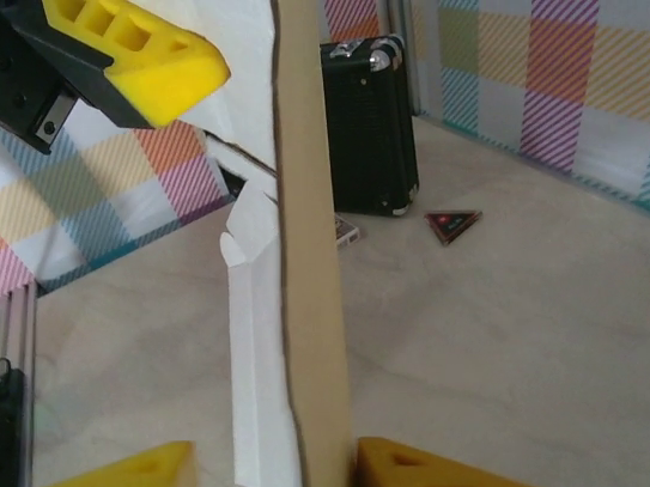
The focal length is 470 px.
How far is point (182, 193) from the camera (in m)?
0.803
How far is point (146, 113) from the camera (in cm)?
16.6
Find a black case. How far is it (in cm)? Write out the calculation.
Position in the image: (375, 176)
Edge pixels: (362, 40), (378, 213)
Apparent size = √((378 - 362)² + (213 - 40)²) = 174 px
Real size ≈ 20.6 cm
Depth = focal length · real size / apparent size = 470 · 20.6 / 174 = 55.6 cm
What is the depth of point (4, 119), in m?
0.181
